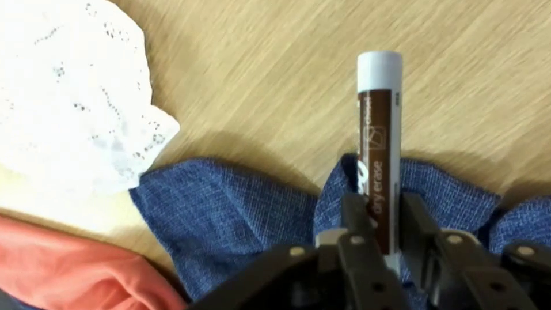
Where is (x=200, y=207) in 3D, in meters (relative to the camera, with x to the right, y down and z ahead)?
(-0.068, 0.048, 0.390)

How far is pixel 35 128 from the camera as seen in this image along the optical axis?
1.392 feet

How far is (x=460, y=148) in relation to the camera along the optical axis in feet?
0.926

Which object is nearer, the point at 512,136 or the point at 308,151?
the point at 512,136

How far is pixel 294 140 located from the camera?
0.329 metres

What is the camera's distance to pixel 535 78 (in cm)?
24.7

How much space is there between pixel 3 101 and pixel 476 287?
1.507ft

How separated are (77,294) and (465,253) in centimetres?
47.7

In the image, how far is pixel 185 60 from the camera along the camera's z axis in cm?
33.4

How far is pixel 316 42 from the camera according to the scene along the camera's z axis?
287 millimetres

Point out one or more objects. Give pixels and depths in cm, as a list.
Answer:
- slim cylindrical marker (378,133): 15.7 cm
- grained wooden table (265,53): 30.5 cm

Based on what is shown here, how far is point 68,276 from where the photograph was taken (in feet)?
1.568

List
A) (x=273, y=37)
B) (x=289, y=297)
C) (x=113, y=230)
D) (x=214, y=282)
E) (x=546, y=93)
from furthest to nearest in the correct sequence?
(x=113, y=230), (x=214, y=282), (x=273, y=37), (x=546, y=93), (x=289, y=297)

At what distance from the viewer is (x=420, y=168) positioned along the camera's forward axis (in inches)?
11.25

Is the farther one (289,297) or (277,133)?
(277,133)

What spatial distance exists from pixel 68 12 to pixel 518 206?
1.187 feet

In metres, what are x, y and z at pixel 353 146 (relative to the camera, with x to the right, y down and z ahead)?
(0.058, -0.007, 0.311)
